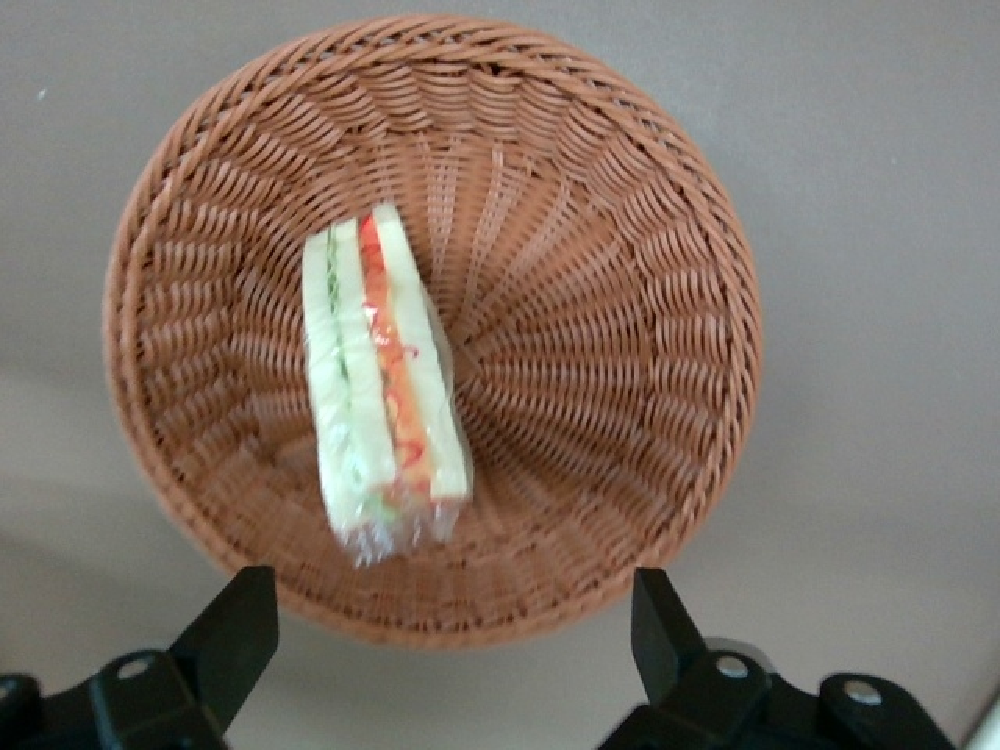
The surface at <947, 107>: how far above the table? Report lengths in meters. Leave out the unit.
0.000
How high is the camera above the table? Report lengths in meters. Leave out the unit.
0.314
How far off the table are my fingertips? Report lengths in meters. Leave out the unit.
0.174
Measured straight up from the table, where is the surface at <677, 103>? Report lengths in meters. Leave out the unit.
0.000
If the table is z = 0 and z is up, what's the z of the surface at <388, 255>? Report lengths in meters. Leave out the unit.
0.048
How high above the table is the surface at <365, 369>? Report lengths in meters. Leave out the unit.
0.094
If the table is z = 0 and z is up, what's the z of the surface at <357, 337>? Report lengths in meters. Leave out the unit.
0.082
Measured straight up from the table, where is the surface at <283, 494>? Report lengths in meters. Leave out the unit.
0.020
